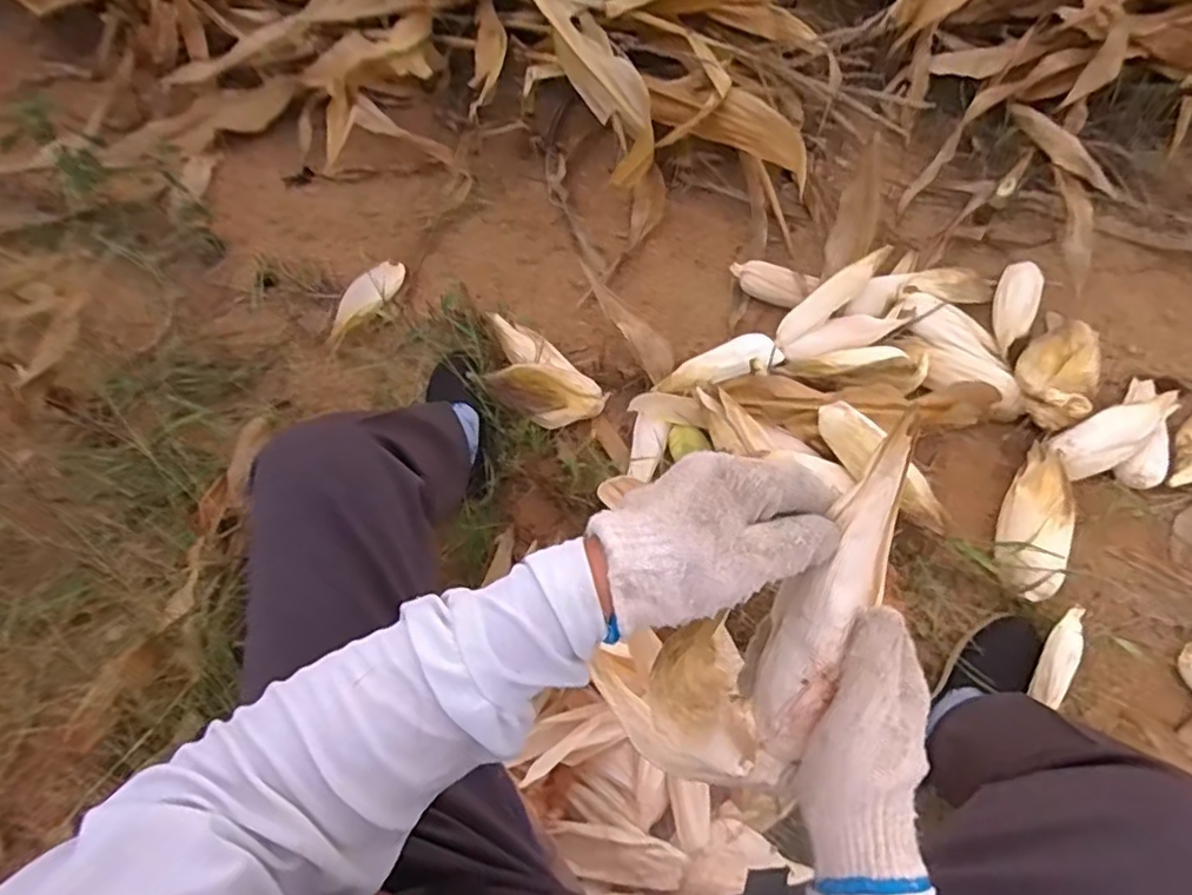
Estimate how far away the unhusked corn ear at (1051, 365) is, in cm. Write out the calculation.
Edges: (1051, 312), (1051, 431)
True span ≈ 16.7 cm
Span in the image = 431 - 312 = 119 px
Focal length ≈ 690 px
Distance from the camera = focal length * true span / span in the image = 690 * 16.7 / 119 = 96.8 cm
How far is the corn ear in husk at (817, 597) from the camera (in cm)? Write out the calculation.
Edges: (911, 411), (752, 780)
True span ≈ 21.8 cm
Span in the image = sqrt((911 - 752)^2 + (780 - 411)^2) = 402 px
Distance from the camera = focal length * true span / span in the image = 690 * 21.8 / 402 = 37.4 cm
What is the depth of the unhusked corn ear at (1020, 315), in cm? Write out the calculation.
Edges: (1027, 260), (1003, 358)
True span ≈ 15.7 cm
Span in the image = sqrt((1027 - 1003)^2 + (358 - 260)^2) = 101 px
Distance from the camera = focal length * true span / span in the image = 690 * 15.7 / 101 = 107.3 cm
